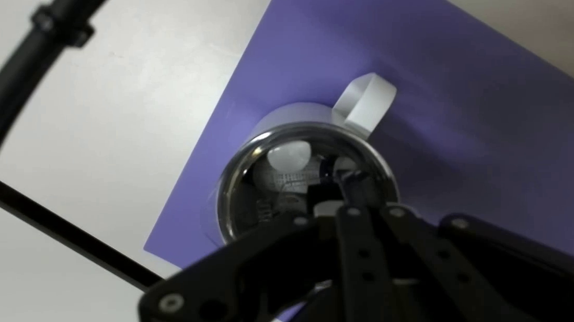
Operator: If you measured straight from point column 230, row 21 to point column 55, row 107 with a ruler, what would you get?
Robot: 14 cm.
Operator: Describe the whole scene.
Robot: A purple sheet lies on a pale surface, with a round, shiny-rimmed container with a white handle on it. Black gripper parts cover the bottom of the view and reach over the container. Dark rods or bars cross the left side.
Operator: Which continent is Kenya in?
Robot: Kenya is in Africa.
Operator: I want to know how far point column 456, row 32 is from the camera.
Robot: 25 cm.
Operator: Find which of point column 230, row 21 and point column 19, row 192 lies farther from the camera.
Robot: Point column 19, row 192.
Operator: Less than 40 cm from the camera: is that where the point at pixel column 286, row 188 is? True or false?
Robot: True.
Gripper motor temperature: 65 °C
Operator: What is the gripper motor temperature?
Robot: The gripper motor temperature is 65 °C.
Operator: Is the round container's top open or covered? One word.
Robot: Open
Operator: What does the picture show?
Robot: A black gripper reaches over a round, metal-rimmed container with a white handle, on a purple sheet.
